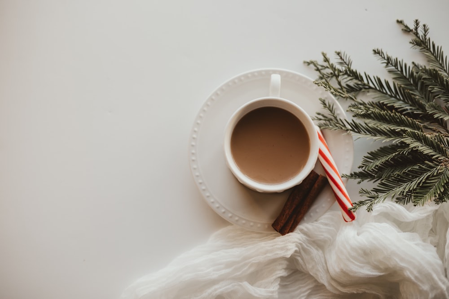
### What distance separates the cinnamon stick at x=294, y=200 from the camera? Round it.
~47 centimetres

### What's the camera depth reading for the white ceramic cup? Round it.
~45 centimetres

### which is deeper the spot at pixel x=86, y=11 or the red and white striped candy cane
The spot at pixel x=86, y=11

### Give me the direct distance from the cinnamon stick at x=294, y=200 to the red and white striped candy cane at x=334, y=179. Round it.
~4 centimetres

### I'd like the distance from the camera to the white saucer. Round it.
~47 centimetres

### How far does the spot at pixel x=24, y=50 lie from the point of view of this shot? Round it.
~53 centimetres

